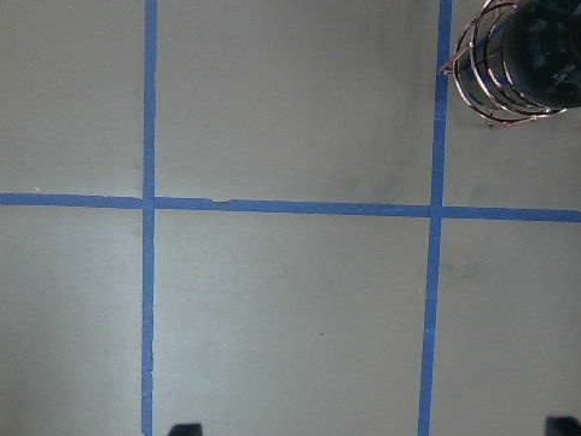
depth reading for point [12, 414] ... 0.519m.
point [530, 22] → point [12, 414] length ... 0.524m.
distance between point [221, 237] and point [412, 132] ... 0.184m.
point [83, 407] camera range ... 0.511m.
point [530, 22] depth value ... 0.285m.
